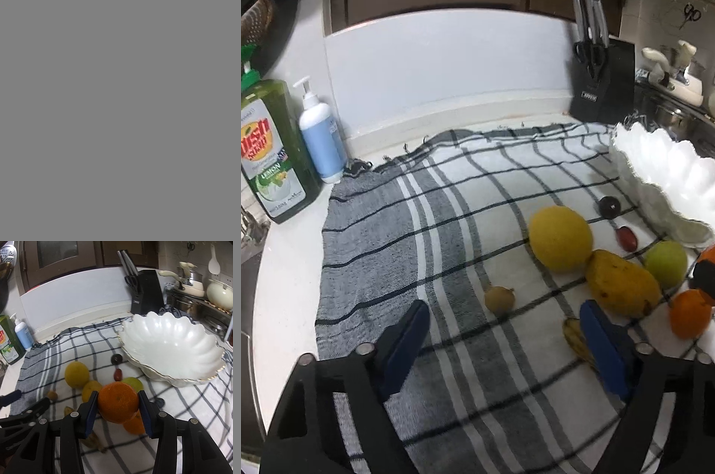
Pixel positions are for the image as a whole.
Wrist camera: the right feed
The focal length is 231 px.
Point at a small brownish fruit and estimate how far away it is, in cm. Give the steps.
Pixel: (500, 300)
Edges: (484, 301), (515, 301)
Size in pixels = 515 - 484 = 31 px
Real size ~ 2.4 cm
Distance = focal length * real size / size in pixels = 231 * 2.4 / 31 = 17.9 cm
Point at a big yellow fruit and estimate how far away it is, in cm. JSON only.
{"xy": [560, 238], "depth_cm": 17.8}
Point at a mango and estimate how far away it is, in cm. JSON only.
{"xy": [622, 283], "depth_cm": 16.5}
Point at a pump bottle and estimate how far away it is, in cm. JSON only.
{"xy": [320, 137], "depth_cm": 23.4}
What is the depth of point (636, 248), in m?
0.22
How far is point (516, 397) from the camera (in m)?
0.14
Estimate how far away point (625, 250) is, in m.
0.23
